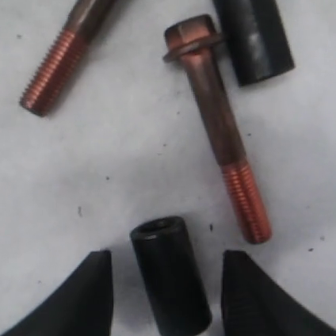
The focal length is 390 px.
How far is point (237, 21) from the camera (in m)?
0.113
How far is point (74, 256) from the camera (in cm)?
12.5
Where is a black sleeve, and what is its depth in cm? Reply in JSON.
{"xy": [171, 277], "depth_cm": 11.3}
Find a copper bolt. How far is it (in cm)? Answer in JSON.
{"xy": [219, 127], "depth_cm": 11.7}
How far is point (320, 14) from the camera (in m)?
0.128
